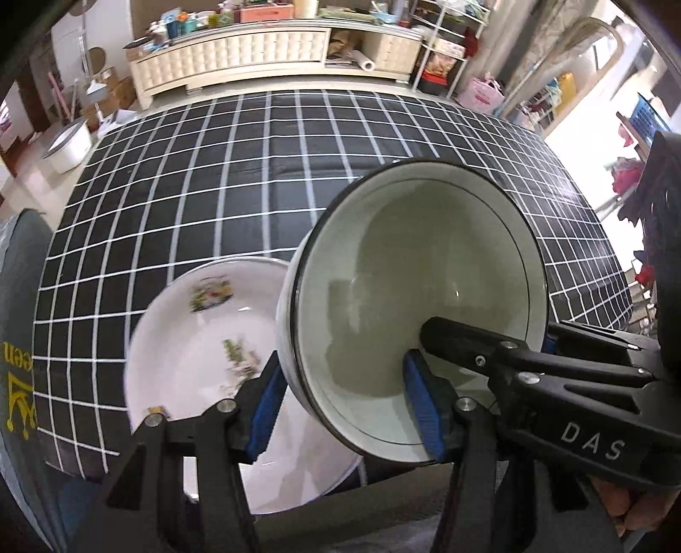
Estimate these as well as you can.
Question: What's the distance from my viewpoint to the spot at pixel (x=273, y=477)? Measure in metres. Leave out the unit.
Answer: 0.136

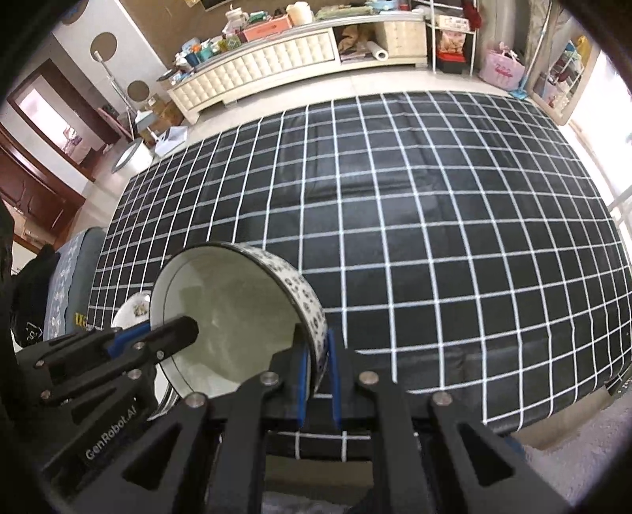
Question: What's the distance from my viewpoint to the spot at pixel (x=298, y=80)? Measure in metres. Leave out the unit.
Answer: 1.247

